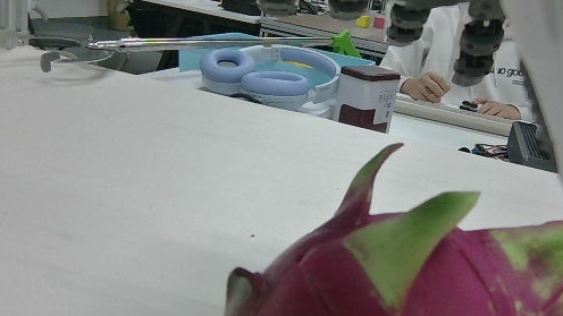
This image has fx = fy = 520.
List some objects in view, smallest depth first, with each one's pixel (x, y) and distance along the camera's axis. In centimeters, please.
- blue and white headphones: [229, 70]; 74.2 cm
- black electronic device: [523, 147]; 79.8 cm
- white keyboard: [404, 104]; 114.3 cm

